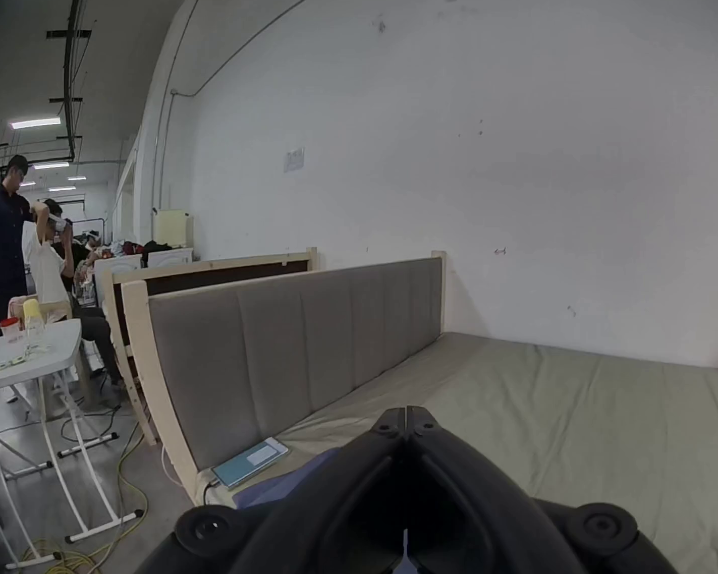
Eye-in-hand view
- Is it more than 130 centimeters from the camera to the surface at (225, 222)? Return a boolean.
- true
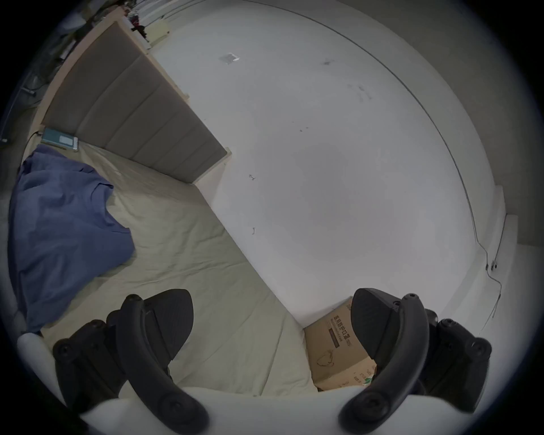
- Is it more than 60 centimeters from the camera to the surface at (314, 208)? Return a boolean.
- true
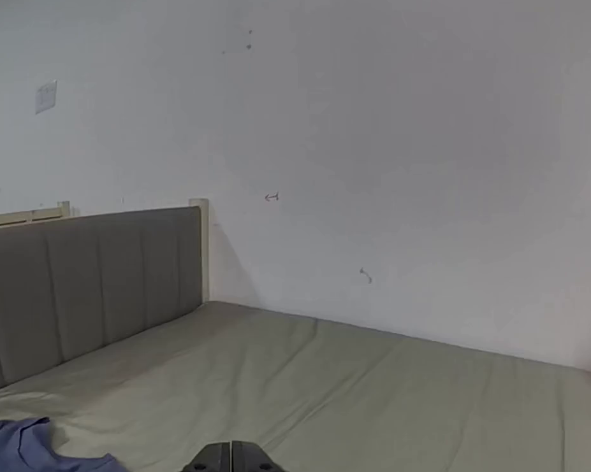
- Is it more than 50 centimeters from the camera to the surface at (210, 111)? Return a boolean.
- true
